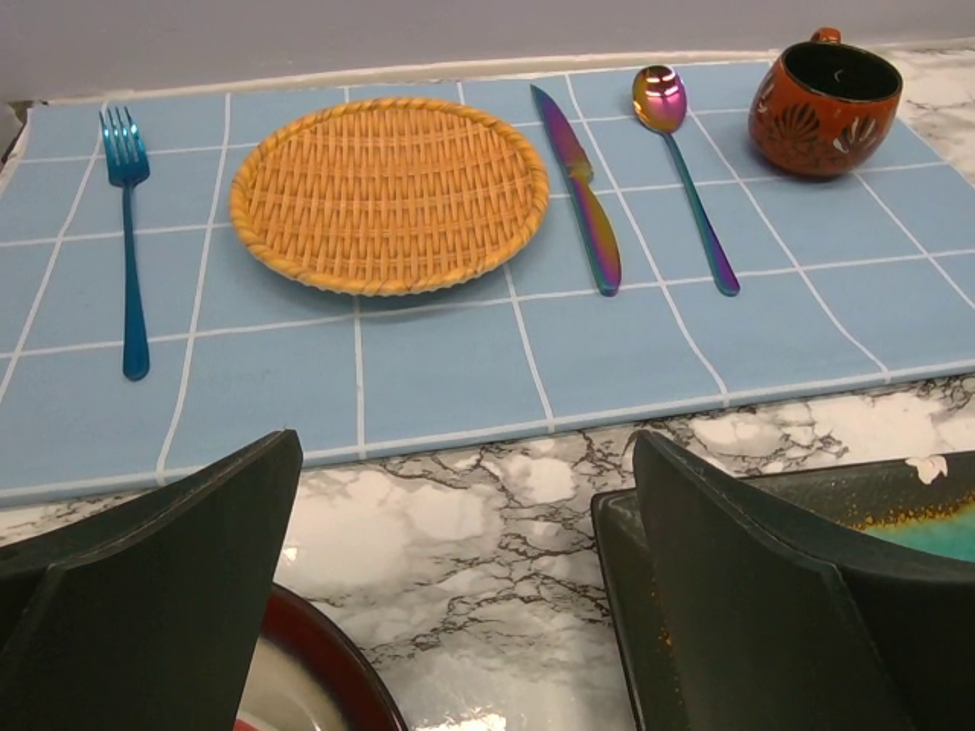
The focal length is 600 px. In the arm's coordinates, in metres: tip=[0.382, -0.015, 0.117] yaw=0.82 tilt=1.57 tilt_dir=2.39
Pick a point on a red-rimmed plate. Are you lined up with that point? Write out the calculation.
Red-rimmed plate: at (313, 681)
Where the gripper would land if lowered straight down: (472, 588)
Error right in the image ≈ -0.051 m
Error up in the image ≈ -0.035 m
Image right, in the arm's axes = (cos(yaw), sin(yaw)) = (cos(0.82), sin(0.82)) = (0.682, 0.731)
Image up, in the arm's axes = (-sin(yaw), cos(yaw)) = (-0.731, 0.682)
Move = error right × image right + error up × image up = -0.051 × (0.682, 0.731) + (-0.035) × (-0.731, 0.682) = (-0.009, -0.061) m
Target = tip + move = (0.382, -0.015) + (-0.009, -0.061) = (0.373, -0.076) m
Distance to move = √((-0.009)² + (-0.061)²) = 0.062 m
Lined up (within 0.02 m)? 0.062 ≥ 0.02, so no
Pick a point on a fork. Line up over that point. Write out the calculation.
Fork: at (127, 159)
Where the gripper would land if lowered straight down: (472, 588)
Error right in the image ≈ -0.220 m
Error up in the image ≈ 0.255 m
Image right, in the arm's axes = (cos(yaw), sin(yaw)) = (cos(0.82), sin(0.82)) = (0.682, 0.731)
Image up, in the arm's axes = (-sin(yaw), cos(yaw)) = (-0.731, 0.682)
Move = error right × image right + error up × image up = -0.220 × (0.682, 0.731) + 0.255 × (-0.731, 0.682) = (-0.336, 0.013) m
Target = tip + move = (0.382, -0.015) + (-0.336, 0.013) = (0.046, -0.002) m
Distance to move = √((-0.336)² + 0.013²) = 0.336 m
Lined up to begin with (within 0.02 m)? 0.336 ≥ 0.02, so no
